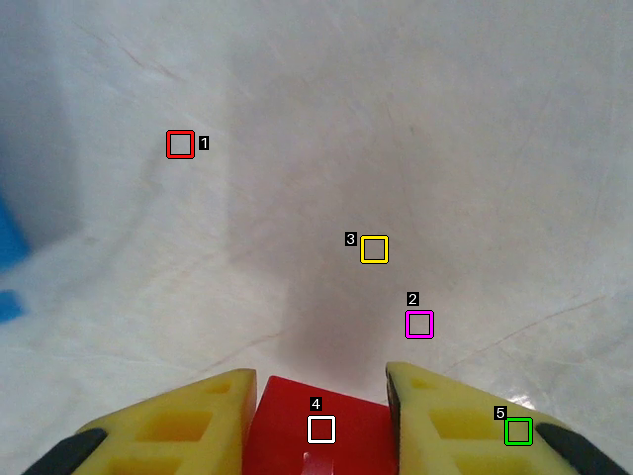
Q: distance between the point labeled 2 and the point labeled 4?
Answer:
4.9 centimetres
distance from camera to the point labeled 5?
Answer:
6.1 centimetres
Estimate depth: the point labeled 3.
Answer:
11.4 centimetres
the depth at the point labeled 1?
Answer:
11.8 centimetres
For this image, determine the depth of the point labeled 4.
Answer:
7.9 centimetres
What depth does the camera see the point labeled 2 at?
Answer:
11.6 centimetres
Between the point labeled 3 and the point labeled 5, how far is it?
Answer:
6.1 centimetres
